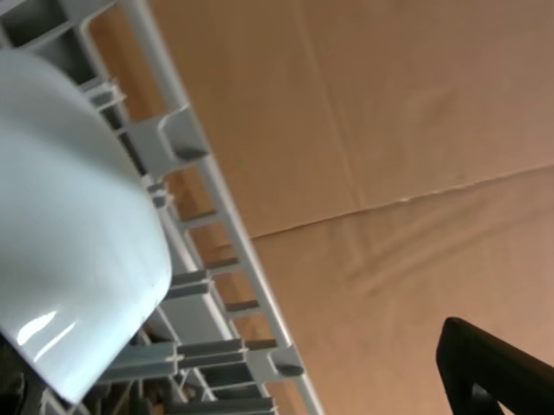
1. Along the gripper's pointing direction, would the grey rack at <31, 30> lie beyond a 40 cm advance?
no
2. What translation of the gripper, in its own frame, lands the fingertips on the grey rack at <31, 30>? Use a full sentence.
In the gripper frame, the offset from the fingertips to the grey rack at <31, 30> is 4.6 in left, 3.0 in up and 6.2 in forward.
